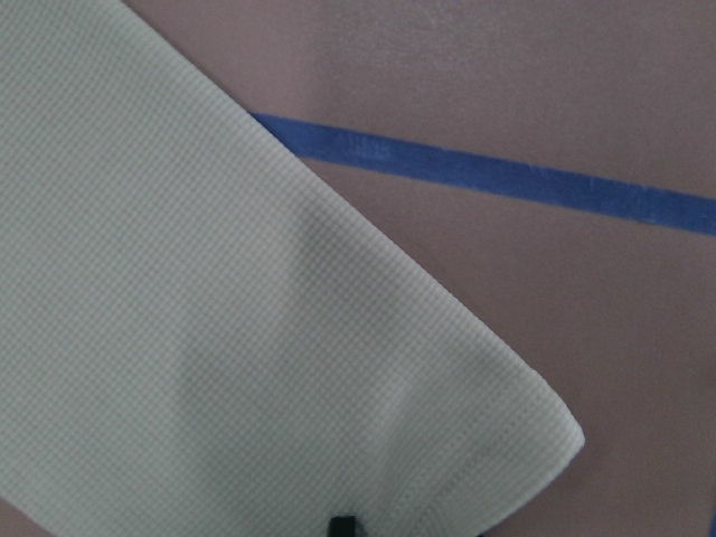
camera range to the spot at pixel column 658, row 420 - 152 mm
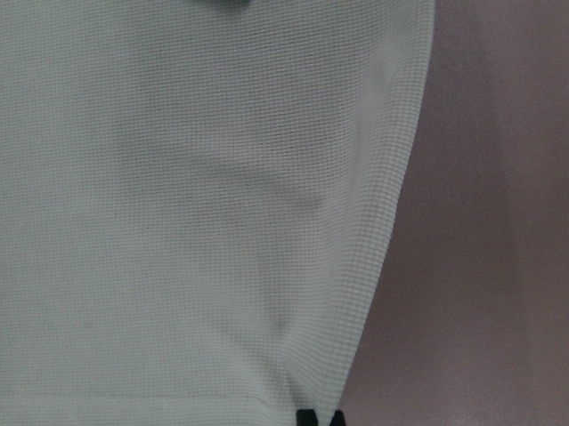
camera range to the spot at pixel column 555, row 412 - 200 mm
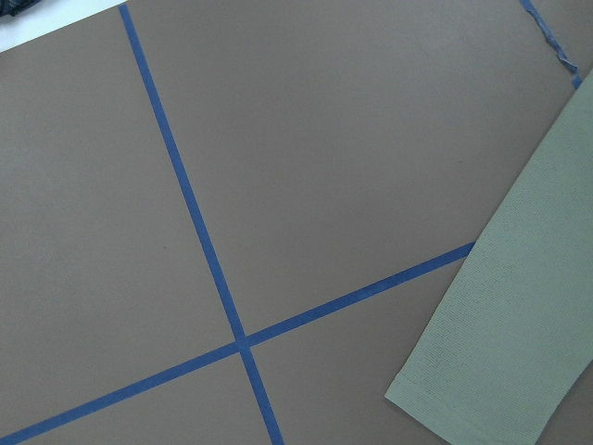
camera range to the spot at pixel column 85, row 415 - 387 mm
